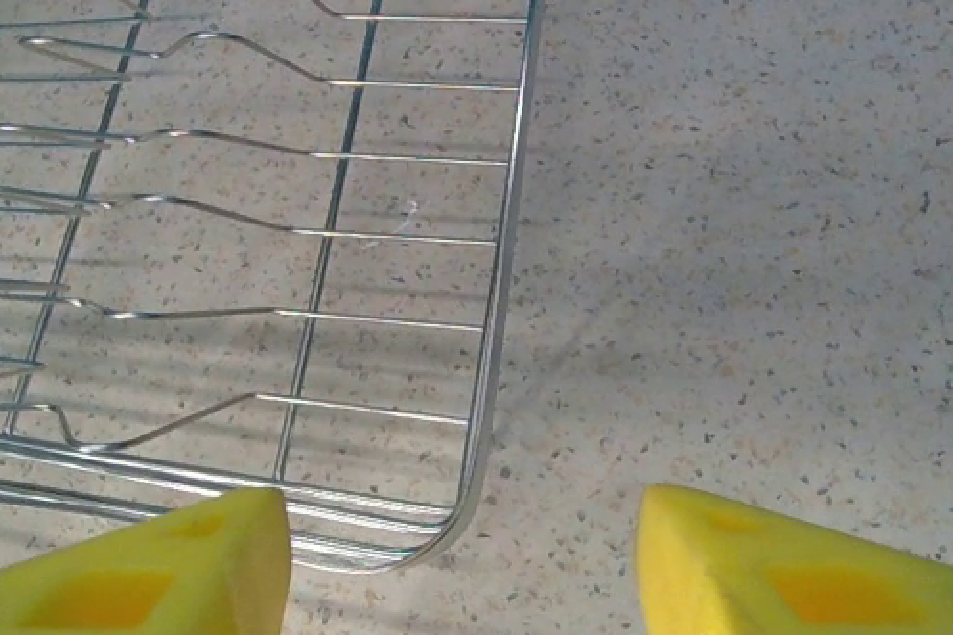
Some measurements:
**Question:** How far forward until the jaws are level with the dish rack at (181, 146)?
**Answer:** 24.6 cm

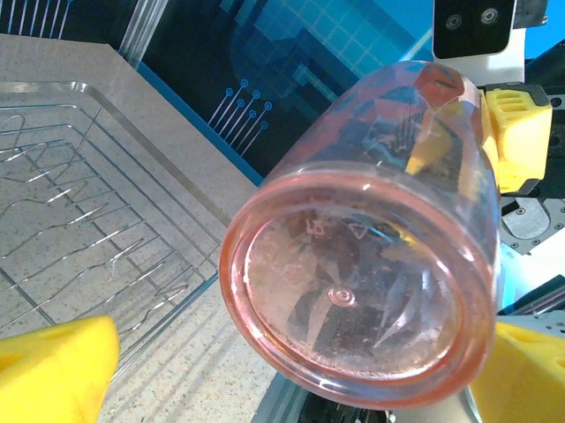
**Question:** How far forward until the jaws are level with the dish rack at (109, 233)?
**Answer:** 31.3 cm

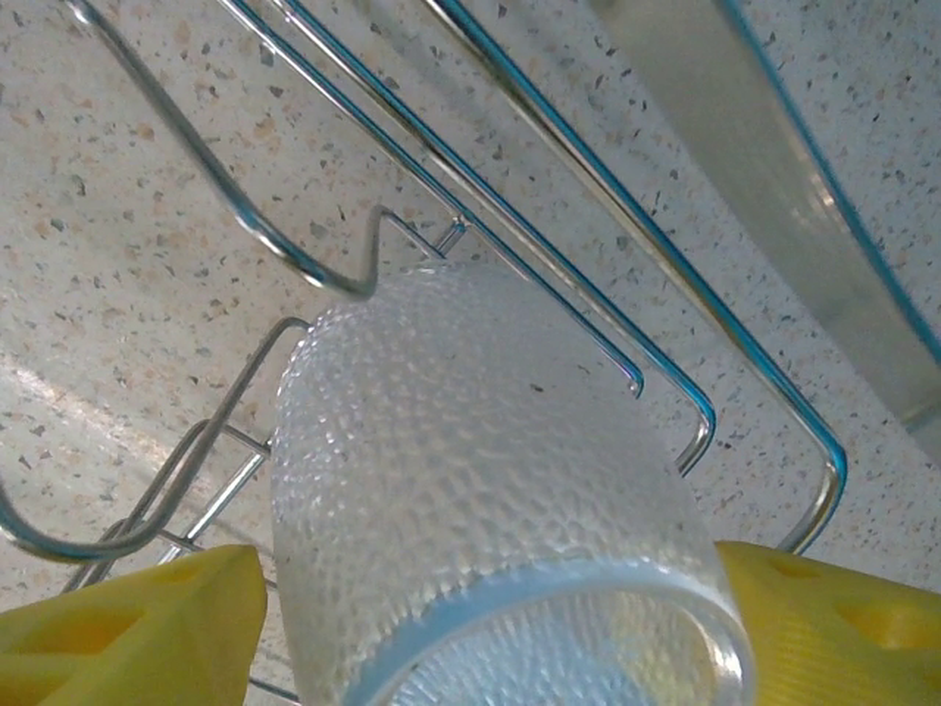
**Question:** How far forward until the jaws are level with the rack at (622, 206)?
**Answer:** 9.1 cm

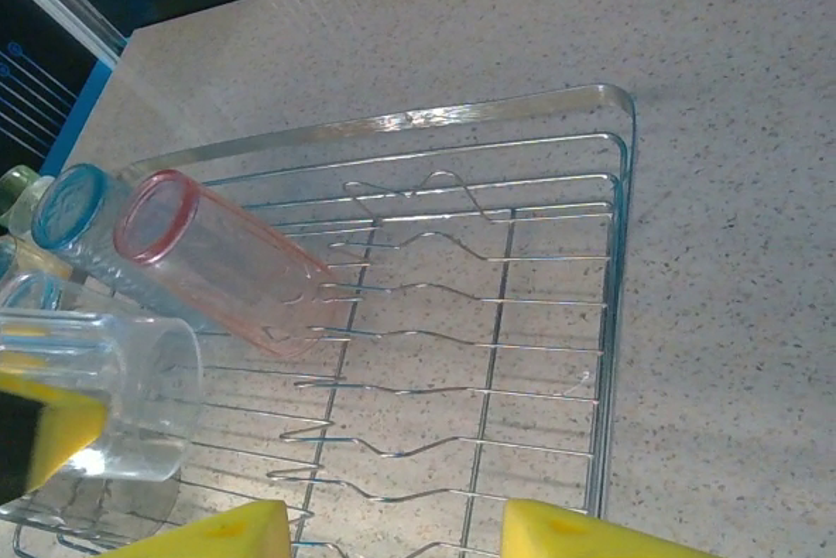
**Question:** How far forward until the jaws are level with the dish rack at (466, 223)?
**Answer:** 34.3 cm

